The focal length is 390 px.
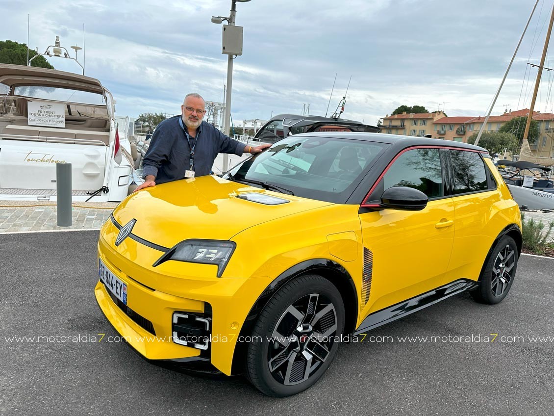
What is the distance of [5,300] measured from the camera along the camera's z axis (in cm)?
324

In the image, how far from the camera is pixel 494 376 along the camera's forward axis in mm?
2758

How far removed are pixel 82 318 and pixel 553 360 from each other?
367 centimetres

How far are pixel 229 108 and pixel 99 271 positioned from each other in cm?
672

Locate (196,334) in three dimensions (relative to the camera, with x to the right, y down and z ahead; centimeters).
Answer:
(-40, 63, 197)

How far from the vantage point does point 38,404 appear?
6.89 feet

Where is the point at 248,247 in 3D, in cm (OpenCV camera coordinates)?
(-14, 20, 200)

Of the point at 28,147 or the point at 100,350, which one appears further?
the point at 28,147

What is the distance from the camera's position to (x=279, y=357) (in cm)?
220

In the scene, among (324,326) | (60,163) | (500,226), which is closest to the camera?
(324,326)

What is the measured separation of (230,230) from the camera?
6.79 ft

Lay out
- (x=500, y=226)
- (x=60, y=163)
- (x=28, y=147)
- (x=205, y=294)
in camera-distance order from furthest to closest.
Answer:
1. (x=28, y=147)
2. (x=60, y=163)
3. (x=500, y=226)
4. (x=205, y=294)

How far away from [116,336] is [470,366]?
2.56 m

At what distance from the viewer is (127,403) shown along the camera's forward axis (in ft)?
7.11

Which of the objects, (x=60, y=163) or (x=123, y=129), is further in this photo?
(x=123, y=129)

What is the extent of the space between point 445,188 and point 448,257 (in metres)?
0.56

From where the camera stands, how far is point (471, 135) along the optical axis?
76688mm

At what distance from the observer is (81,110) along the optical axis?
9305mm

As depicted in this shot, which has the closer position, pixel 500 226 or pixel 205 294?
pixel 205 294

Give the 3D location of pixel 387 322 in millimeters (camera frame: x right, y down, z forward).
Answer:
(764, 792, 2740)

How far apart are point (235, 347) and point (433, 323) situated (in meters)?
2.23

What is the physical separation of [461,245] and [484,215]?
0.46 metres

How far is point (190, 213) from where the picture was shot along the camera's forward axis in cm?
232
